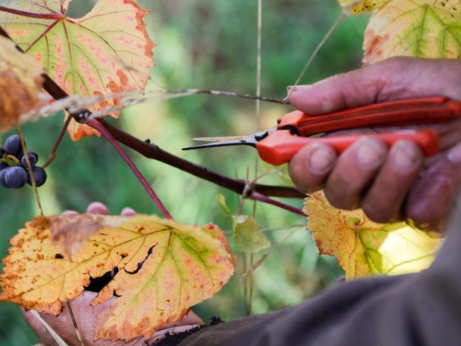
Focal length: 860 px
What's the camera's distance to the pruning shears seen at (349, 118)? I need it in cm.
56.8 centimetres

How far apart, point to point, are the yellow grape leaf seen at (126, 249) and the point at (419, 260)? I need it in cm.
23.1 centimetres

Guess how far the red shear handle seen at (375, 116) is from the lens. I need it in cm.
55.8 centimetres

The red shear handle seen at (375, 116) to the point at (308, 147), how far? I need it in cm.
5.0 centimetres

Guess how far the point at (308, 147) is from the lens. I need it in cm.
54.8 centimetres

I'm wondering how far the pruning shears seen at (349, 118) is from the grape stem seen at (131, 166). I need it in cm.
15.0 centimetres

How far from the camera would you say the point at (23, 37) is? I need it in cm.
60.4 centimetres

